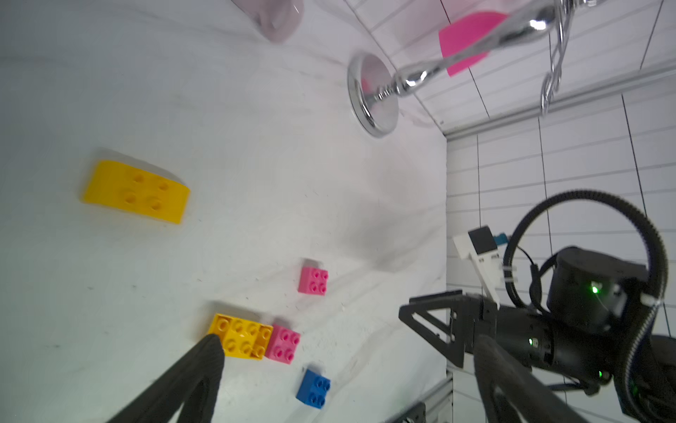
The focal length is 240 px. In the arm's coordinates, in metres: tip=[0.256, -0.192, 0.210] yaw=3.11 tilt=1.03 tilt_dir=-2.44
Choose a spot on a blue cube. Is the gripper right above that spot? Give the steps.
Blue cube: pixel (315, 385)
Where the gripper would land: (350, 347)
Gap right in the image ~ 0.146 m (measured parallel to the ground, though from here the point appears left of the landing spot)
Gap up in the image ~ -0.124 m
Image right, in the arm's axes = (cos(yaw), sin(yaw)) = (cos(3.11), sin(3.11)) = (-1.000, 0.032)
Image up, in the arm's axes = (-sin(yaw), cos(yaw)) = (-0.032, -1.000)
Move = gap right * image right + gap up * image up = 0.146 * (-1.000, 0.032) + (-0.124) * (-0.032, -1.000) = (-0.142, 0.129) m
New position = tip + move = (0.256, -0.192) + (-0.142, 0.129) = (0.114, -0.063) m
Length of the move = sqrt((-0.142)**2 + 0.129**2) = 0.192 m
Lined up (within 0.02 m)? 0.192 >= 0.02, so no
